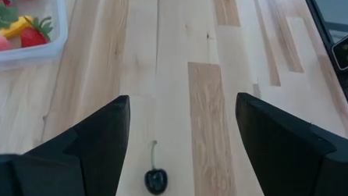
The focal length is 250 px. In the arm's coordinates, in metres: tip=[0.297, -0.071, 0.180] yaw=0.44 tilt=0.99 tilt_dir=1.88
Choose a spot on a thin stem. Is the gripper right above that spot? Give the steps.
Thin stem: pixel (155, 154)
Going straight down, the gripper lands at: (134, 184)
Gap right in the picture ≈ 0.020 m
Gap up in the picture ≈ 0.031 m
Picture right, in the arm's axes = (cos(yaw), sin(yaw)) = (cos(0.44), sin(0.44)) = (0.905, 0.426)
Picture up, in the arm's axes = (-sin(yaw), cos(yaw)) = (-0.426, 0.905)
Move = gap right × picture right + gap up × picture up = 0.020 × (0.905, 0.426) + 0.031 × (-0.426, 0.905) = (0.005, 0.037) m
Target = tip + move = (0.297, -0.071) + (0.005, 0.037) = (0.302, -0.034) m
Length of the move = √(0.005² + 0.037²) = 0.037 m
Lined up (within 0.02 m)? 0.037 ≥ 0.02, so no
